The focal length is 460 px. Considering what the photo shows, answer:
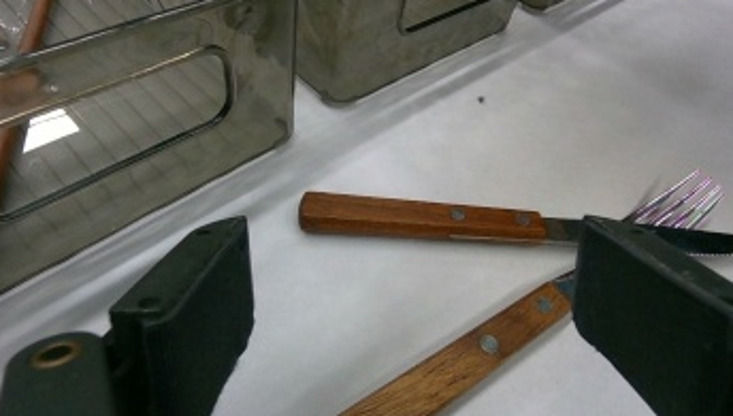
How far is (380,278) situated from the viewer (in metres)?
0.17

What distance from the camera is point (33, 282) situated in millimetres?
154

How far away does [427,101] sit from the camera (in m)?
0.24

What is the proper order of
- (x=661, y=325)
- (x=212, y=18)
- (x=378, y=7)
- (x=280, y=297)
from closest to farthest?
1. (x=661, y=325)
2. (x=212, y=18)
3. (x=280, y=297)
4. (x=378, y=7)

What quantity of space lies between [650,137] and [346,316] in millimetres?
202

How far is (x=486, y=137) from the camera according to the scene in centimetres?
23.2

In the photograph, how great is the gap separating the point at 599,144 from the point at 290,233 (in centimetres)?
17.0

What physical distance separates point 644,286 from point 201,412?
7.7 cm

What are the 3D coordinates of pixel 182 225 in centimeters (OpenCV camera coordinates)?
(-6.9, 0.6, 17.6)

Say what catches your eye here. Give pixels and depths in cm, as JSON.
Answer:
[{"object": "wooden-handled knife", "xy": [427, 216], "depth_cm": 18.2}, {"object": "wooden-handled fork", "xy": [459, 365], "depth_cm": 14.6}, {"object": "white table", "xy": [608, 84], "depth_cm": 27.8}]

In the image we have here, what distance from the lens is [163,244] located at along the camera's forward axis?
170 millimetres

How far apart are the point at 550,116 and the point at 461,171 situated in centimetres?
7.5

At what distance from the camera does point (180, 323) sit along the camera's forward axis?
66 millimetres

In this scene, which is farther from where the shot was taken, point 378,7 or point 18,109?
point 378,7

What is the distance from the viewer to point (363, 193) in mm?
198

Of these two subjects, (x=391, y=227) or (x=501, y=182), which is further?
(x=501, y=182)

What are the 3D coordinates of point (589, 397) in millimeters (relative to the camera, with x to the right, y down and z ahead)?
(76, 65, 155)

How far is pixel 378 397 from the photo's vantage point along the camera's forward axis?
0.454 feet
